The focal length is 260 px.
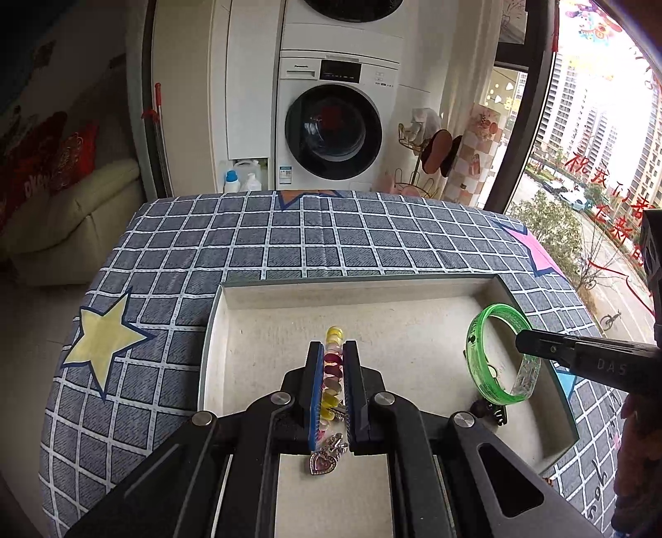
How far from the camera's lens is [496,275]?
24.9cm

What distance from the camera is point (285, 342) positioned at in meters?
0.20

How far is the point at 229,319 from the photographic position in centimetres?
21.0

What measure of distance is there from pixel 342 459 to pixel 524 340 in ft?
0.54

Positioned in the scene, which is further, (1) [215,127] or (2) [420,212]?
(1) [215,127]

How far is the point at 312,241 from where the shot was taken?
12.18 inches

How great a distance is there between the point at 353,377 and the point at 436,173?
50.76 inches

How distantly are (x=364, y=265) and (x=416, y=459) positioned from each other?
0.24 meters

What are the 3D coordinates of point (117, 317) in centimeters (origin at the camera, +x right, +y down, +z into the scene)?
(-22.8, 3.6, 19.5)

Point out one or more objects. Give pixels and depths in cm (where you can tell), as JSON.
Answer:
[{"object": "yellow star", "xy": [106, 335]}, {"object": "washing machine", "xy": [335, 128], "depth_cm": 105.4}, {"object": "shallow white tray", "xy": [360, 285], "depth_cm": 22.6}, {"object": "silver heart pendant", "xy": [321, 462], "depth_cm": 13.8}, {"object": "green translucent bangle", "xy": [488, 343]}, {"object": "pink-and-yellow coil bracelet", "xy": [333, 364]}]

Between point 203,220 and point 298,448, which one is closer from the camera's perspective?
point 298,448

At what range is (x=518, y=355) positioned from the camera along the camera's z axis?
212mm

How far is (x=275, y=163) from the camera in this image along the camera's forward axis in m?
1.26

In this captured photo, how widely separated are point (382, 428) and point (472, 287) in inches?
9.40

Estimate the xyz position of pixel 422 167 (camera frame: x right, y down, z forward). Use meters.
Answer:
(0.436, -0.569, 1.112)

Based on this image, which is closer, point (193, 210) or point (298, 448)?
point (298, 448)

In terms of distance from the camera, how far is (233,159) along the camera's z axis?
121.6cm

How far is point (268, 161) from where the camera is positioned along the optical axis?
1.26 metres
